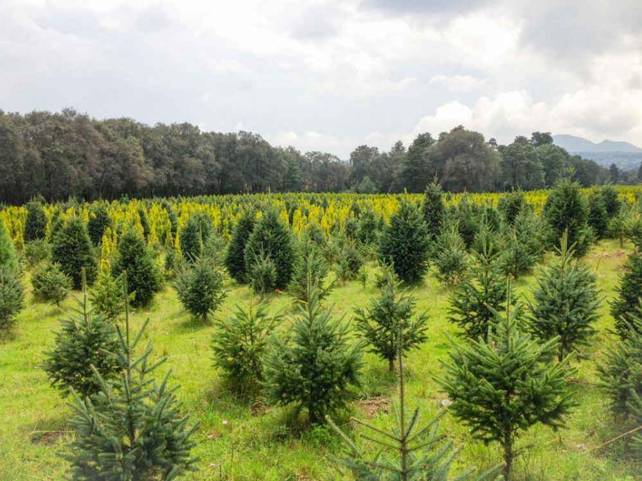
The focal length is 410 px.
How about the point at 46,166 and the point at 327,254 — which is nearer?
the point at 327,254

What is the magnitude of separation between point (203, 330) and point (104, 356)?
13.6 ft

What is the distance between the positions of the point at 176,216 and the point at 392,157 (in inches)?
2154

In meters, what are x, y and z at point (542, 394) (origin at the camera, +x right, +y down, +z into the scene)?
(2.23, 1.55, 4.08)

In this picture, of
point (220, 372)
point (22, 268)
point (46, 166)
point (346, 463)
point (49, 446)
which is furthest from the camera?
point (46, 166)

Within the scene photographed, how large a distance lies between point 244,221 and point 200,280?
513 centimetres

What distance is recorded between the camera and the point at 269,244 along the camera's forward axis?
12.9 meters

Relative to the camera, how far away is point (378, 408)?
6045 millimetres

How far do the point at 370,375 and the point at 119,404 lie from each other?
4.51 metres

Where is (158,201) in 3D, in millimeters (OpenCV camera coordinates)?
(-14073, -3343, 35356)

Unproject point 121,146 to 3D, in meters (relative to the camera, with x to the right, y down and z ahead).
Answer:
(-22.14, -10.50, 45.42)

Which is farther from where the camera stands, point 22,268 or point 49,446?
point 22,268

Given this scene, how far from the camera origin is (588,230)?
14.8 m

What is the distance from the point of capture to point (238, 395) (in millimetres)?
6412

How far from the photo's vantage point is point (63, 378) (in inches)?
216

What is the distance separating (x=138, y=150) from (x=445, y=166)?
125ft

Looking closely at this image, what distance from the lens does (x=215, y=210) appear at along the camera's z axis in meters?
26.9

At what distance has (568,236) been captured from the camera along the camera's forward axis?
1500cm

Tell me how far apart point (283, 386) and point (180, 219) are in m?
20.8

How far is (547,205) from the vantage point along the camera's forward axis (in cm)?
1975

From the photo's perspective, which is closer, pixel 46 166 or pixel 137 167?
pixel 46 166

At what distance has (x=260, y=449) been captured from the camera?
5.03 metres

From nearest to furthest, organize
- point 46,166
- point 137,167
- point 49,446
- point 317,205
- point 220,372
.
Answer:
point 49,446
point 220,372
point 317,205
point 46,166
point 137,167
